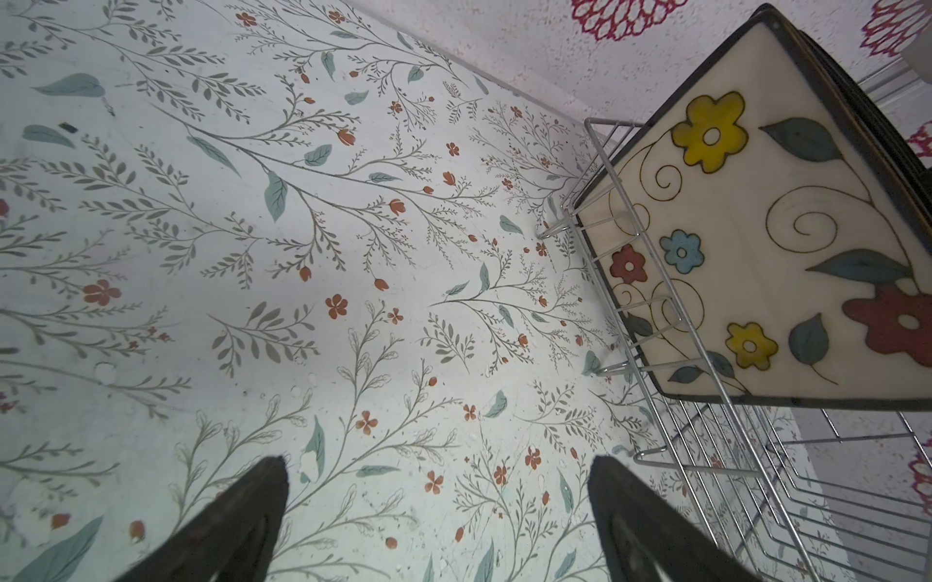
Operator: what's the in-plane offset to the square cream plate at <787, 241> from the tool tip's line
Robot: Right by 21.8 centimeters, up by 2.2 centimeters.
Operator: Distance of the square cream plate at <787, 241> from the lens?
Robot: About 20.1 centimeters.
